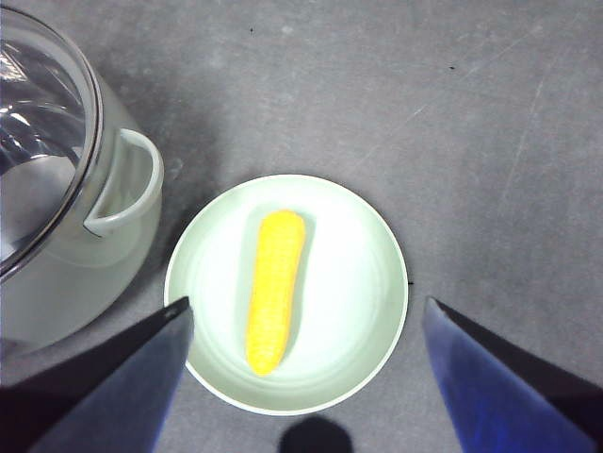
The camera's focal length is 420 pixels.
<question>Which way, up or down in the image, would the lid have to slide to end up at the pale green plate near (350, 301)?</question>
<answer>Down.</answer>
<question>If the robot's other arm moved the lid into line with this gripper, toward which side of the image would it move it?</question>
<answer>Right.</answer>
<question>Quick one: in the image, is the pale green plate near (350, 301) right of the lid or left of it?</question>
<answer>Right.</answer>
<question>For a robot that picked up the corn, which way would it carry it to reach the lid, left or right in the frame?</question>
<answer>Left.</answer>
<question>Given the lid, is the corn down or up from it in the picture?</question>
<answer>Down.</answer>
